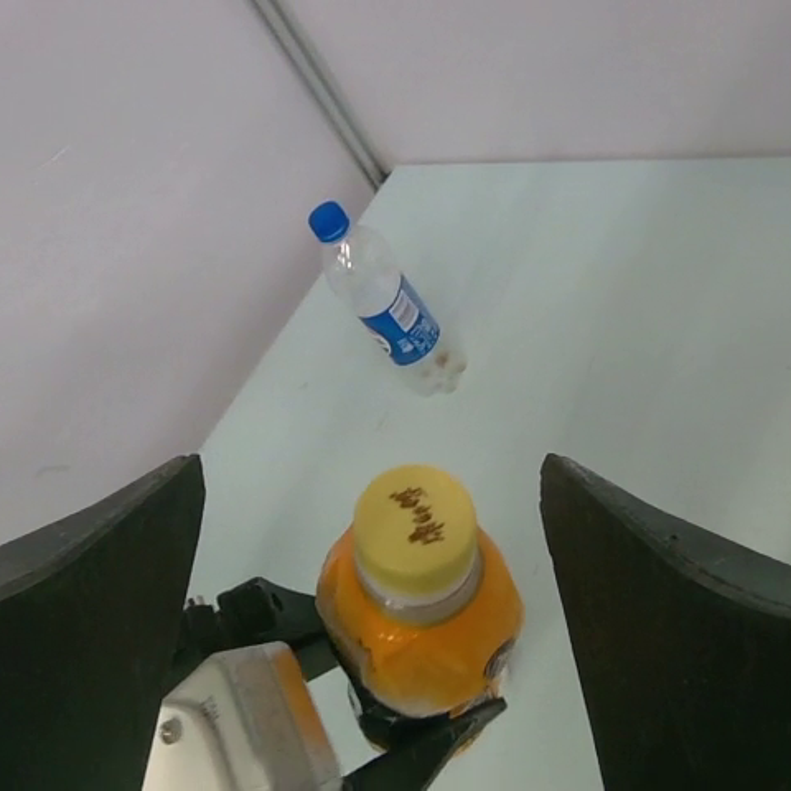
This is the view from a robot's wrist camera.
Making a collage where they overlap and the real depth order is kept, which of the bottle @ (361,271) or the yellow cap @ (412,518) goes in front?
[A] the yellow cap
[B] the bottle
-> [A] the yellow cap
In a camera frame with z pointing forward, is the z-offset from the yellow cap @ (412,518) to the bottle @ (361,271) positive or negative?
[A] positive
[B] negative
-> [A] positive
